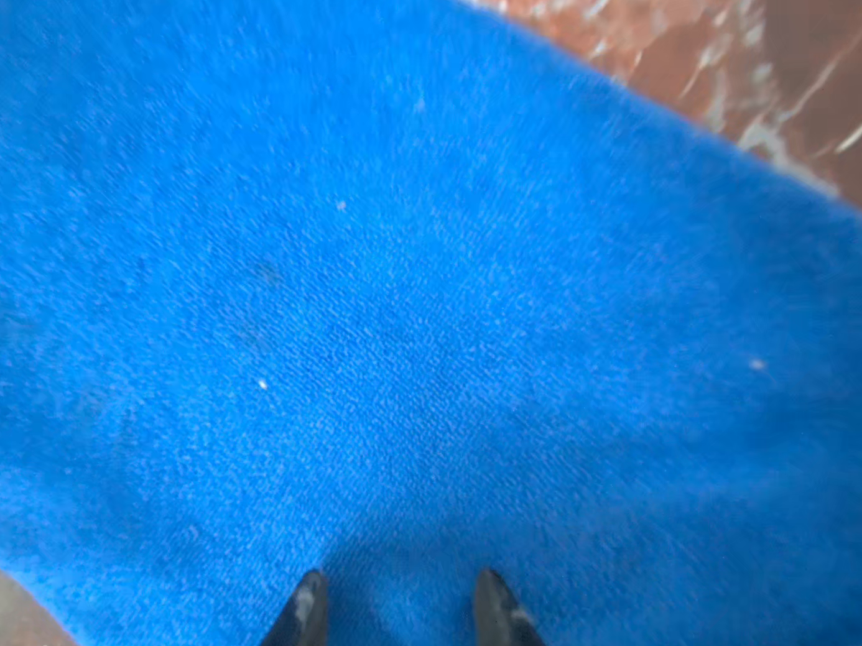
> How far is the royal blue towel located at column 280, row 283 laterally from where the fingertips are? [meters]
0.026 left
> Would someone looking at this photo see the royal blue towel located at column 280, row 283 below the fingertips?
no
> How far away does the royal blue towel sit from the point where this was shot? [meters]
0.102
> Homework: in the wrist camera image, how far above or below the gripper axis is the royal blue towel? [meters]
0.055 up
